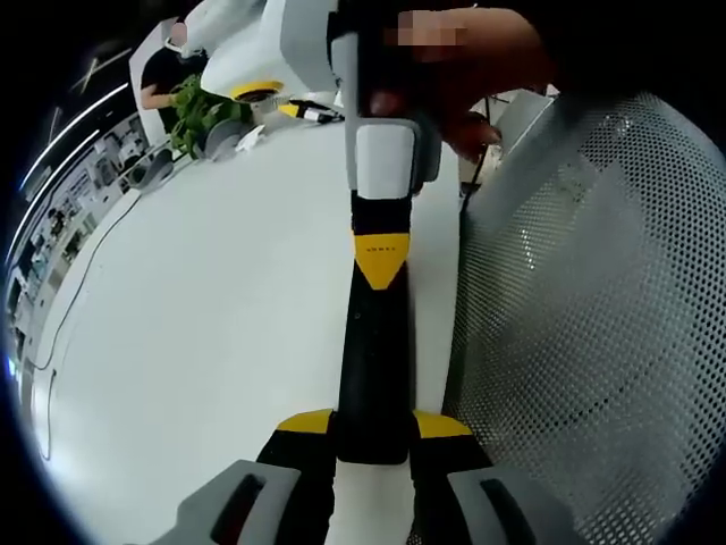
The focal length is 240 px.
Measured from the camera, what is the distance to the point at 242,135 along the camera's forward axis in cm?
40.0

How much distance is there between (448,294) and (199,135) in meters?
0.656

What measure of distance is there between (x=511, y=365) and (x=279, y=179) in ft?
1.093

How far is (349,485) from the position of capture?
0.322 feet

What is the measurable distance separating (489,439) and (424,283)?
0.382 feet

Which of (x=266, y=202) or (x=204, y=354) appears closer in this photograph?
(x=204, y=354)

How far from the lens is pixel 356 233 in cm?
11.3

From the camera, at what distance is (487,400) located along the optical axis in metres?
0.118

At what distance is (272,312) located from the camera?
0.165 meters

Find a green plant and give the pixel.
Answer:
[194, 103]

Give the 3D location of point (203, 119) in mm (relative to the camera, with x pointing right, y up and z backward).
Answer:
(-414, 411, -352)

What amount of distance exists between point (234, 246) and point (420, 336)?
0.645 feet

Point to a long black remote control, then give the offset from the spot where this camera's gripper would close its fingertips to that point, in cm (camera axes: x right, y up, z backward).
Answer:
[372,363], offset (0.1, 1.2, 0.2)

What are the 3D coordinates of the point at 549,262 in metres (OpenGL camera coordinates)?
(0.104, 0.016, -0.115)

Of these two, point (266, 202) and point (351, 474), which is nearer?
point (351, 474)

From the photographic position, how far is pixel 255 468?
5.3 centimetres

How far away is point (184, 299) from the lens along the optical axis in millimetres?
176

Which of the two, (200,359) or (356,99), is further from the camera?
(200,359)

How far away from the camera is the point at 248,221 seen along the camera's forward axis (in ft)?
0.767

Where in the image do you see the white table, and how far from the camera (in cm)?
[205,317], 16.4 cm
